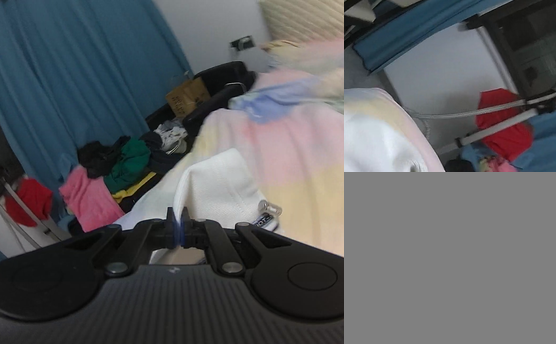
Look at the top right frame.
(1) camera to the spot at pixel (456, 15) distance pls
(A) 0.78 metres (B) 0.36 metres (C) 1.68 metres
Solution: (C)
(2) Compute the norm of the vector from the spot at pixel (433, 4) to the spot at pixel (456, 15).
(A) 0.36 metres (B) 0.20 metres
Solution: (B)
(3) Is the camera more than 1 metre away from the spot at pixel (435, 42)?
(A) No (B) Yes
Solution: (B)
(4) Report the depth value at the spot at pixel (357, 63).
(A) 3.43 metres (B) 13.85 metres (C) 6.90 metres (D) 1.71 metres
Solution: (D)
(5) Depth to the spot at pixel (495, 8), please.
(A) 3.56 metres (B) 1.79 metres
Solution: (B)
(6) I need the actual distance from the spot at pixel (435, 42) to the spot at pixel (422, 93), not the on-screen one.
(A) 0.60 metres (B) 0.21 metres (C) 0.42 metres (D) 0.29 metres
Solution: (C)
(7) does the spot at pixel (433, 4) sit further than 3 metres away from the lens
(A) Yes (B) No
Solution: (B)
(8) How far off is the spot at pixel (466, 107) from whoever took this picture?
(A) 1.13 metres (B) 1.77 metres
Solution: (B)
